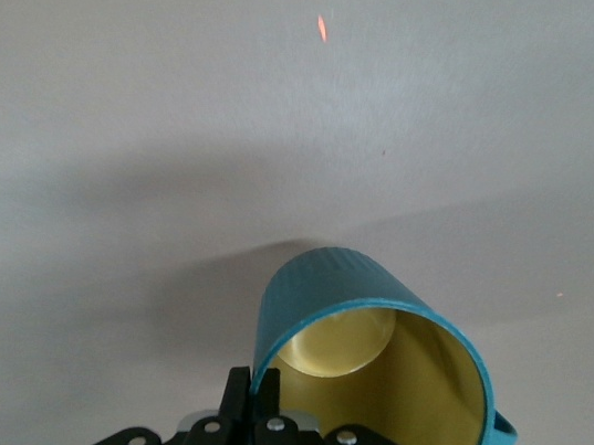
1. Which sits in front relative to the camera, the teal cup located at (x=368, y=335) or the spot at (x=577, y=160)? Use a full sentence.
Between the teal cup located at (x=368, y=335) and the spot at (x=577, y=160), the lens is nearest to the teal cup located at (x=368, y=335).
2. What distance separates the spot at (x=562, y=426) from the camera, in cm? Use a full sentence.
From the lens, the spot at (x=562, y=426) is about 30.0 cm away.
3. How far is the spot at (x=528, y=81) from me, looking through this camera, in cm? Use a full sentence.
The depth of the spot at (x=528, y=81) is 25.4 cm.
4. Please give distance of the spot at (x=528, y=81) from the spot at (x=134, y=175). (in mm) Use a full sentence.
The vector from the spot at (x=528, y=81) to the spot at (x=134, y=175) has a length of 236 mm.
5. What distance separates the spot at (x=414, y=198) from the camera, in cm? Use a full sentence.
From the viewpoint of this photo, the spot at (x=414, y=198) is 26.2 cm away.
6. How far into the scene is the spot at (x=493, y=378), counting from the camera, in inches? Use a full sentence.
The depth of the spot at (x=493, y=378) is 11.4 in.
